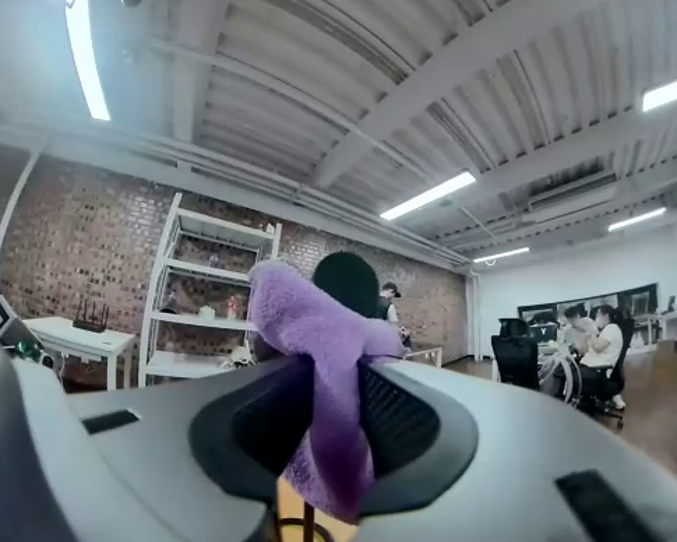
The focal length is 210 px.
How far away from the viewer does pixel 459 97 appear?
4.344 ft

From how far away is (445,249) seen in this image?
3.94 meters

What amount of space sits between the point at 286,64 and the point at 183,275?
2191 mm

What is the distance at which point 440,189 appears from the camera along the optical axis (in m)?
1.77

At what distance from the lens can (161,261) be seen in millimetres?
1313

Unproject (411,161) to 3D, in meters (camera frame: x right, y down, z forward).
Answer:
(0.869, -1.288, 2.218)

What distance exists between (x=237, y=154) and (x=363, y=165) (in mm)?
1587

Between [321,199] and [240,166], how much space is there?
1049mm

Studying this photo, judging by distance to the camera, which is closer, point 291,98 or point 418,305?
point 291,98

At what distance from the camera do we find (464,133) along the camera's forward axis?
1.70 meters

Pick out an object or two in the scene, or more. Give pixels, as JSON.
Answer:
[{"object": "purple cloth", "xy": [317, 361]}]

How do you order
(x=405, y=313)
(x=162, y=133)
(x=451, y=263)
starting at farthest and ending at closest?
(x=451, y=263) > (x=405, y=313) > (x=162, y=133)

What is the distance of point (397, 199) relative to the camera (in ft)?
9.87

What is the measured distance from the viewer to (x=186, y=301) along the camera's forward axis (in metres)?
1.88

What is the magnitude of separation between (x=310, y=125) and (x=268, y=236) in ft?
4.01

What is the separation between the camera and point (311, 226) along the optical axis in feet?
9.47

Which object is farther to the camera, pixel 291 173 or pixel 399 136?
pixel 291 173

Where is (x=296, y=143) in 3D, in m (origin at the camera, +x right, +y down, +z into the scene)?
(-0.472, -1.426, 2.076)
